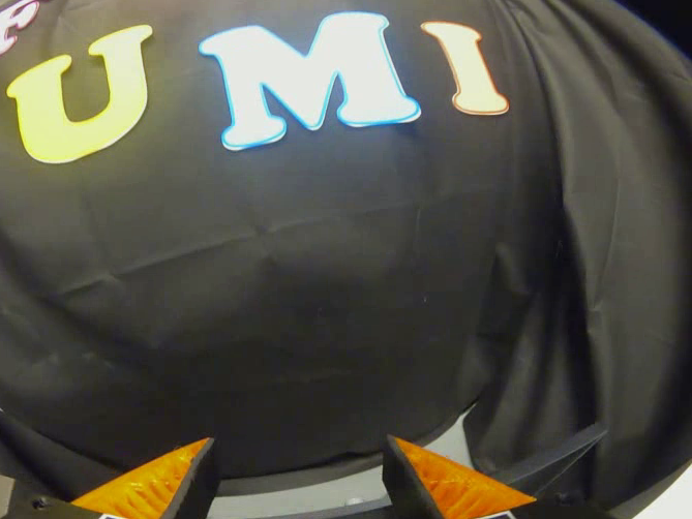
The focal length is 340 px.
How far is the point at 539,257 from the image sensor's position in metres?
0.771

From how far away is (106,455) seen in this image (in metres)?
0.634

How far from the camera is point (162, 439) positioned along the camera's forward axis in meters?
0.693

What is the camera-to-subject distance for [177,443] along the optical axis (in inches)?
27.92

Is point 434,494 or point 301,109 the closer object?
point 434,494

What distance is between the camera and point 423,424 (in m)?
0.947

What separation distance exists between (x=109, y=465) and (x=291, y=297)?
85.6 cm

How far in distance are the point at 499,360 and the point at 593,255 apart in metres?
0.507

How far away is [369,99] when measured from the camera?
1.865 ft

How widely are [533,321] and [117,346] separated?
3.497 ft

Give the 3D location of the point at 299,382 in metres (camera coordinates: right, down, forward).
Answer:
(-0.105, 0.326, 0.735)

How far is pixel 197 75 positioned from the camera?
19.03 inches

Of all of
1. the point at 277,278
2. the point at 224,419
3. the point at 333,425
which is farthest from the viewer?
the point at 333,425

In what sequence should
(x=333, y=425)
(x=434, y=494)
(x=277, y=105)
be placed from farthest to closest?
(x=333, y=425) > (x=277, y=105) > (x=434, y=494)

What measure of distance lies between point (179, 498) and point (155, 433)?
2.868 feet

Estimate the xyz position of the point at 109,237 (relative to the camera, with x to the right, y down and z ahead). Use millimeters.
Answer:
(-439, -68, 526)

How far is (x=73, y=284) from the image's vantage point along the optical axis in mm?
521

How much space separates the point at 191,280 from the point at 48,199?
14.36 inches

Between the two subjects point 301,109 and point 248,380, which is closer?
point 301,109

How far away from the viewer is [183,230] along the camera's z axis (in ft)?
1.868

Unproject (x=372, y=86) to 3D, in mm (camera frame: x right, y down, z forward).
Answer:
(61, -379, 560)

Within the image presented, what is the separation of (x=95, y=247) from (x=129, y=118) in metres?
0.293

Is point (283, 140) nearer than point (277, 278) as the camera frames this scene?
Yes
